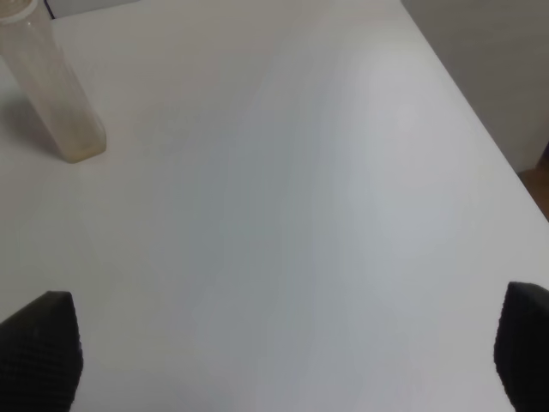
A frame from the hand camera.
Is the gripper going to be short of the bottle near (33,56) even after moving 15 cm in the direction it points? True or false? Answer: true
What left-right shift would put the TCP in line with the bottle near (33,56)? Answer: 188 mm left, roughly.
